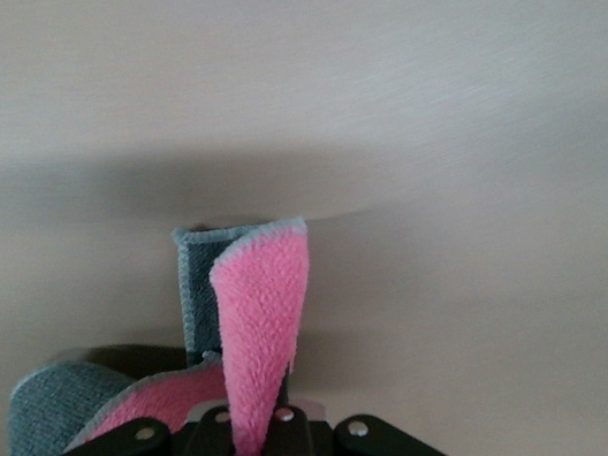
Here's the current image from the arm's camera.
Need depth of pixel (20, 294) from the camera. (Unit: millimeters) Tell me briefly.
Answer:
Roughly 191 mm.
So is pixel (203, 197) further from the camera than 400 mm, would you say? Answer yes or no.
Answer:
No
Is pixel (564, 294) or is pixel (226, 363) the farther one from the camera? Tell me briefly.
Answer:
Pixel (564, 294) is further.
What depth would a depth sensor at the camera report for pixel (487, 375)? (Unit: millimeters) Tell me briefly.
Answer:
Maybe 196 mm.
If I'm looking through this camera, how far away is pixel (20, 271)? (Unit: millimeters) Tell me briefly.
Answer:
It's 189 mm away.
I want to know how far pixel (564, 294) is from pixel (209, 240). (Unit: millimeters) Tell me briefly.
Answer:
That's roughly 151 mm.
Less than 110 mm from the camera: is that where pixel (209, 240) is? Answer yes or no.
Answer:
No
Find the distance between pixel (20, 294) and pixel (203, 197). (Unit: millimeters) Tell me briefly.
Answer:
Straight line: 92 mm.
